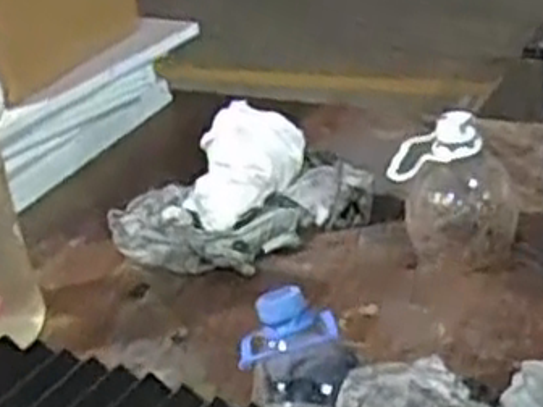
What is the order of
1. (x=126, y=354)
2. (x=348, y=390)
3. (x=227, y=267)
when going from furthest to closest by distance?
1. (x=227, y=267)
2. (x=126, y=354)
3. (x=348, y=390)

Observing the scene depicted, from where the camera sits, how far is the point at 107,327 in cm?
88.7

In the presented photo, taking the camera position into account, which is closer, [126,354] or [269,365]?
[269,365]

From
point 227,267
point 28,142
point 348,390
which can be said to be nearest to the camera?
point 348,390

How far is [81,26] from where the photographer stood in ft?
3.75

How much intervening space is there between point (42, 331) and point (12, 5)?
0.41m

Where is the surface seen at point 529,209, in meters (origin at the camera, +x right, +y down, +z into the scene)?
(0.238, 0.005, 0.995)

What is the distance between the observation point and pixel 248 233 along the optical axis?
945 mm

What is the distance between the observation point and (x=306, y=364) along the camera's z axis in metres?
0.70

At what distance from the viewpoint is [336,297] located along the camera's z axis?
0.89 m

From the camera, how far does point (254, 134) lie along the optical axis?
1.01 m

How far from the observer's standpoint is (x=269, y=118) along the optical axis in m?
1.03

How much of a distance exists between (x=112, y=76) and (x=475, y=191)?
0.42m

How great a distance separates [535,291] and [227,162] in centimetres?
31.7

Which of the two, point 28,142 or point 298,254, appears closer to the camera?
point 298,254

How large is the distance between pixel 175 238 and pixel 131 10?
32.1 cm

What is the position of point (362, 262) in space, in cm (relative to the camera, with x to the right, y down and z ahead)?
(7.9, 5.1, 92.3)

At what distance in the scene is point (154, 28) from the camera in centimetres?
116.9

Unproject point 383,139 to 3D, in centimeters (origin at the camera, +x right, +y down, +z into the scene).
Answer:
(11.8, -6.7, 111.9)

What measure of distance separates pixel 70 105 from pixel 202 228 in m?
0.23

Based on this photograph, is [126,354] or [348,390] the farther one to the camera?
[126,354]

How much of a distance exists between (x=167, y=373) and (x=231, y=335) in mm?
59

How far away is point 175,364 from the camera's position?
81.4 cm
